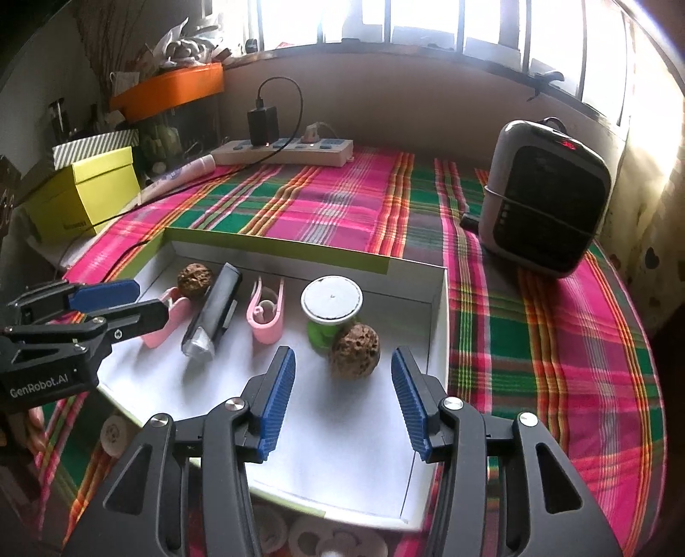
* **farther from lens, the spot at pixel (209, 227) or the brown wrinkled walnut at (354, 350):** The spot at pixel (209, 227)
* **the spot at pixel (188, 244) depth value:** 0.209 m
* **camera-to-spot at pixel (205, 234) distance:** 0.194 m
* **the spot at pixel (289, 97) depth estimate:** 0.448 m
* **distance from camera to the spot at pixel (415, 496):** 0.095 m
